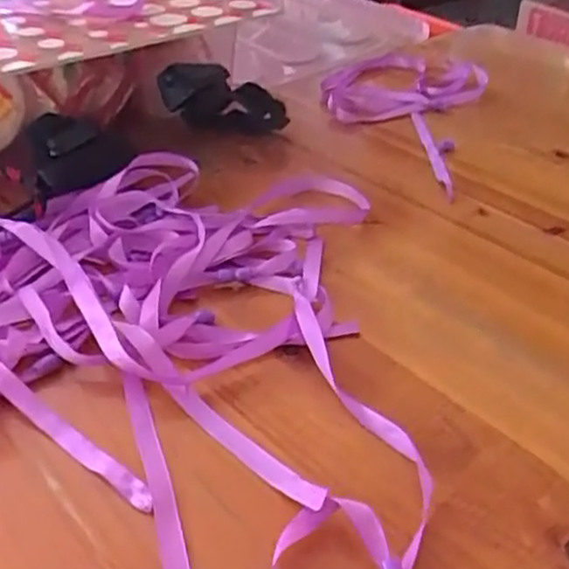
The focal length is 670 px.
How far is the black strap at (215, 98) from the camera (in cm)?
55.3
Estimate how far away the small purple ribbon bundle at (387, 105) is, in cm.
58.3
